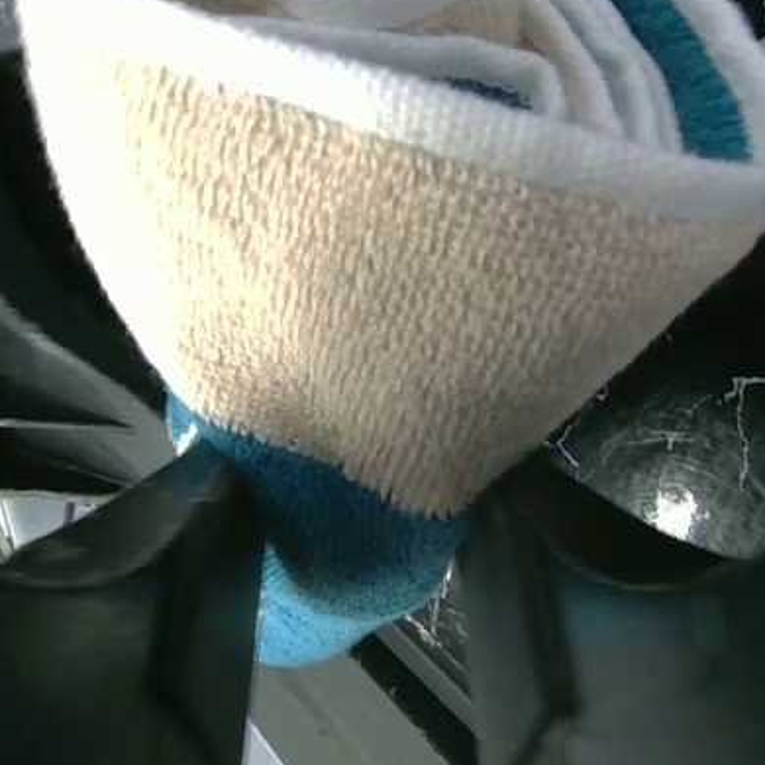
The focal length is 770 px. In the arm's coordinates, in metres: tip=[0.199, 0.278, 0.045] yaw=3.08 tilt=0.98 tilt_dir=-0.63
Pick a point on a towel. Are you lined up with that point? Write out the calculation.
Towel: at (410, 124)
Spot straight below the gripper: (485, 357)
Error right in the image ≈ 0.047 m (measured in the arm's xy plane; from this camera angle, the point appears left of the landing spot)
Error up in the image ≈ 0.064 m
Image right, in the arm's axes = (cos(yaw), sin(yaw)) = (cos(3.08), sin(3.08)) = (-0.998, 0.062)
Image up, in the arm's axes = (-sin(yaw), cos(yaw)) = (-0.062, -0.998)
Move = error right × image right + error up × image up = 0.047 × (-0.998, 0.062) + 0.064 × (-0.062, -0.998) = (-0.051, -0.061) m
Target = tip + move = (0.199, 0.278) + (-0.051, -0.061) = (0.148, 0.217) m
Length of the move = √((-0.051)² + (-0.061)²) = 0.080 m
Lined up (within 0.02 m)? 0.080 ≥ 0.02, so no
